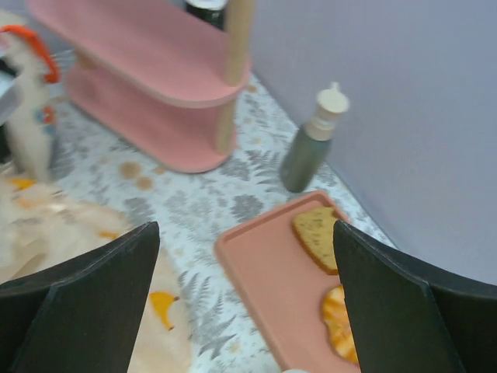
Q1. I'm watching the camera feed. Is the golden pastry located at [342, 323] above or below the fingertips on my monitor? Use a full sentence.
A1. The golden pastry located at [342, 323] appears below the fingertips in the image.

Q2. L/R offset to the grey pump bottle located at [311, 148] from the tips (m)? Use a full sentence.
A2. For the fingers to line up with the grey pump bottle located at [311, 148], the hand should shift 0.10m to the right.

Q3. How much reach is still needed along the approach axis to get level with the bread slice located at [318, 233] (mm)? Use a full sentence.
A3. The forward distance from the fingertips along the tool axis to the bread slice located at [318, 233] is 195mm.

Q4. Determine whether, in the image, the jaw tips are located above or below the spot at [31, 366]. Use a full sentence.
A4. In the image, the jaw tips are above the spot at [31, 366].

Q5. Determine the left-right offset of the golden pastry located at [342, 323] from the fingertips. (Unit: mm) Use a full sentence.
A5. The left/right displacement of the golden pastry located at [342, 323] relative to the tool tip is 137mm to the right.

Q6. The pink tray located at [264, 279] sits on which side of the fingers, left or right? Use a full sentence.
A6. To reach the pink tray located at [264, 279], the hand has to go right.

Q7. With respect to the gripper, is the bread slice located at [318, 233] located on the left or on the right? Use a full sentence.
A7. With respect to the fingers, the bread slice located at [318, 233] is located on the right.

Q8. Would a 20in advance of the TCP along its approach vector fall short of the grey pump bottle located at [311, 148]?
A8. no

